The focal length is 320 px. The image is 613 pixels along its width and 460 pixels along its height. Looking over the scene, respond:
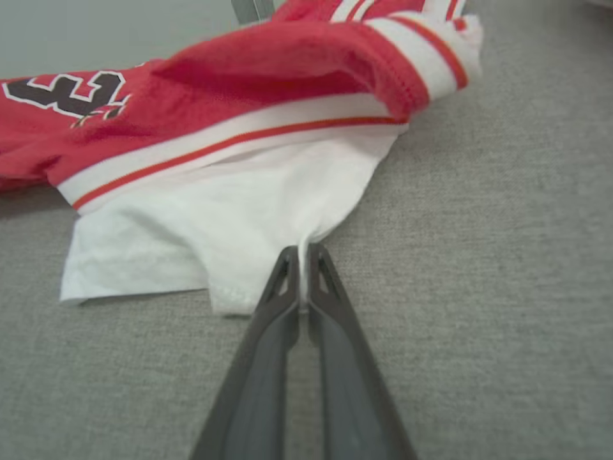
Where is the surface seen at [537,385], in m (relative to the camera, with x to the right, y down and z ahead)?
(0.058, 0.039, 0.080)

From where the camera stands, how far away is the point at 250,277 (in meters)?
0.104

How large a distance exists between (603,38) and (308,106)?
0.497ft

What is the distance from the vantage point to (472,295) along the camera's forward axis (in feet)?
0.310

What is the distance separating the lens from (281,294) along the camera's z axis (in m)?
0.082

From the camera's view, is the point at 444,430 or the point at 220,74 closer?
the point at 444,430

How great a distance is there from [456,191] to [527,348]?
55 millimetres

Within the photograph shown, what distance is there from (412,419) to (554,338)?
43 mm

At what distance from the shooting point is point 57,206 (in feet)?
0.542

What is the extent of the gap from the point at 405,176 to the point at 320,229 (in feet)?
0.139

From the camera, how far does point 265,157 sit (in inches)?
5.21

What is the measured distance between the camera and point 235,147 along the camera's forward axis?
0.135m

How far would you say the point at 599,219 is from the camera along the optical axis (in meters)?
0.099

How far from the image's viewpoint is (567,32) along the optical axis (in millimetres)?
160

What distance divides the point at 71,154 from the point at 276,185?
0.104m

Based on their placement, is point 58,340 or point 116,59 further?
point 116,59

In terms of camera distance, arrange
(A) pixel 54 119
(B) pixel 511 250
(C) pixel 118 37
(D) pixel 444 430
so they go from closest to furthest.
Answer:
(D) pixel 444 430 < (B) pixel 511 250 < (A) pixel 54 119 < (C) pixel 118 37

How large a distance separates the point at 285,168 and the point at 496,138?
8.3 cm

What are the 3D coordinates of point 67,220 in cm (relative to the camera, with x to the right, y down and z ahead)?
(-12.4, -0.5, 15.6)

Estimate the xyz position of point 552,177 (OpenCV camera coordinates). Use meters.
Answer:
(0.085, -0.018, 0.110)

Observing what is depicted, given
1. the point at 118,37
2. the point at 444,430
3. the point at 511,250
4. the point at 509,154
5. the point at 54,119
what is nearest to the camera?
the point at 444,430

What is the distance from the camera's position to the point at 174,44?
0.611 metres
